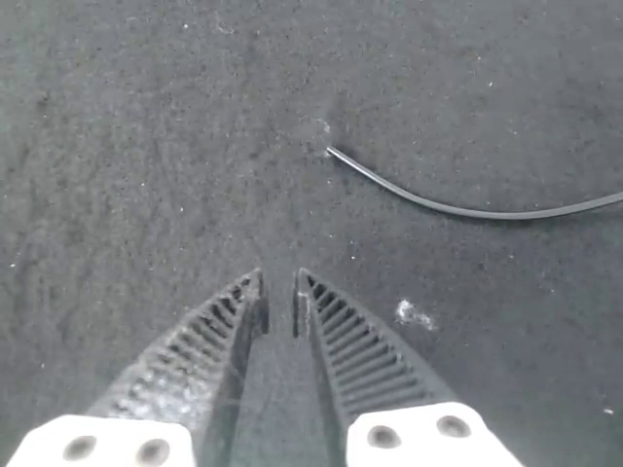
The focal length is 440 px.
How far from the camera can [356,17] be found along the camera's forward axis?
17.0 centimetres

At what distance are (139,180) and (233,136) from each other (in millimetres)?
40

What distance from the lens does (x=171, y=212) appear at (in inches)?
6.54

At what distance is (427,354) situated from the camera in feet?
0.477

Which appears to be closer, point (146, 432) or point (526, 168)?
point (146, 432)

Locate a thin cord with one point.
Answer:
[466,212]

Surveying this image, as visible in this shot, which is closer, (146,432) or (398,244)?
(146,432)

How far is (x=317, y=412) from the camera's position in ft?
0.481

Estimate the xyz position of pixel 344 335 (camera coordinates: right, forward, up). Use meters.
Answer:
(0.009, 0.103, -0.025)

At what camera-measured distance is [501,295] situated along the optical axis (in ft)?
0.478

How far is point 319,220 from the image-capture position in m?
0.158

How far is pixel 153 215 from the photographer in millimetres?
167

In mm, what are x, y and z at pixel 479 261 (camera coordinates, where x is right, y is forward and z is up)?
(58, 149, -12)

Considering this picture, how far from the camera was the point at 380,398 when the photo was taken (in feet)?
0.278

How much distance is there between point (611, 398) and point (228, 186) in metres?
0.144

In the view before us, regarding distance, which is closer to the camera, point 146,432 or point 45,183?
point 146,432

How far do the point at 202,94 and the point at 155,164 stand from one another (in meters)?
0.033

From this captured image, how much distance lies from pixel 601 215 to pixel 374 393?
109 millimetres
